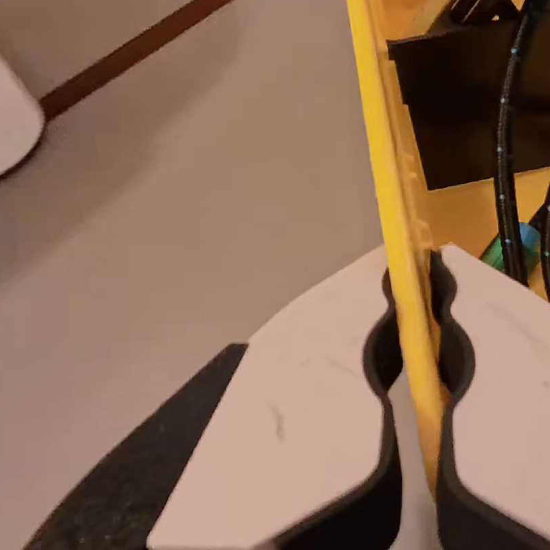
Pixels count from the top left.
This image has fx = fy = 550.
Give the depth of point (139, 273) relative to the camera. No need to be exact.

The depth is 0.27m.

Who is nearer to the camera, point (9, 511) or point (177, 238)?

Looks like point (9, 511).

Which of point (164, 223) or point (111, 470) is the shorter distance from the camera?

Point (111, 470) is nearer the lens.

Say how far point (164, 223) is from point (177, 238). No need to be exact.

~0.01m

